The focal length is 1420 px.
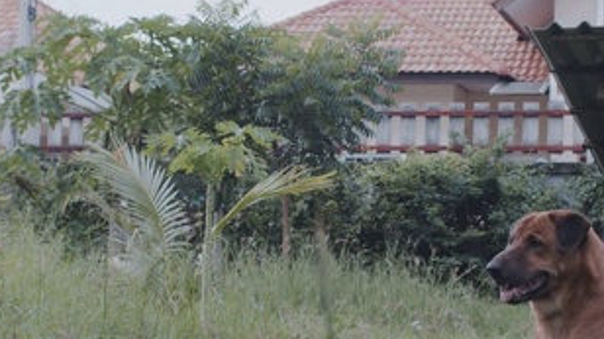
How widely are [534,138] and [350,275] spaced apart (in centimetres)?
817

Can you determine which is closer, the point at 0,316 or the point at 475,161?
the point at 0,316

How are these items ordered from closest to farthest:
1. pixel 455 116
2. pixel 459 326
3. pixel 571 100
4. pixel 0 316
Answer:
1. pixel 0 316
2. pixel 459 326
3. pixel 571 100
4. pixel 455 116

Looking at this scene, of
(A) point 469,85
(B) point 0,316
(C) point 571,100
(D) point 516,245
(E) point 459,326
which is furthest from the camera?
(A) point 469,85

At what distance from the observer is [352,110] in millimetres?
14563

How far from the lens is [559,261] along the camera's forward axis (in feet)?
20.1

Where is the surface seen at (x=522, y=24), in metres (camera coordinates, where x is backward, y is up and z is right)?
(-27.33, 2.78, 4.23)

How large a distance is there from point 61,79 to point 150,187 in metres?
4.09

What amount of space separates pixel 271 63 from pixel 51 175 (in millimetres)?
2923

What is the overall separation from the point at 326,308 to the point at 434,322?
30.1 ft

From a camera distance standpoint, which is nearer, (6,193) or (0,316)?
(0,316)

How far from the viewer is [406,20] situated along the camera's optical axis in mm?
30065

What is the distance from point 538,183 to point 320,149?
314 centimetres

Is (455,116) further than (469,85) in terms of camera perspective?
No

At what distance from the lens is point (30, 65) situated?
14.2 metres

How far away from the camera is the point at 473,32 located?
3121 cm

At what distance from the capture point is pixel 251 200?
10092 millimetres

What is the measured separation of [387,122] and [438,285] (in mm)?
7631

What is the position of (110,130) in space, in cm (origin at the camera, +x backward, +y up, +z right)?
(-1375, 38, -184)

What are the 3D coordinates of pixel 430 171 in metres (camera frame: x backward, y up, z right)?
(-15.10, -0.02, 1.37)

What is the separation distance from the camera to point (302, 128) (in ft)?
47.1

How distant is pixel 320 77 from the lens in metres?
14.4

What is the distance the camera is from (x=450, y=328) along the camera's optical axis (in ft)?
33.5
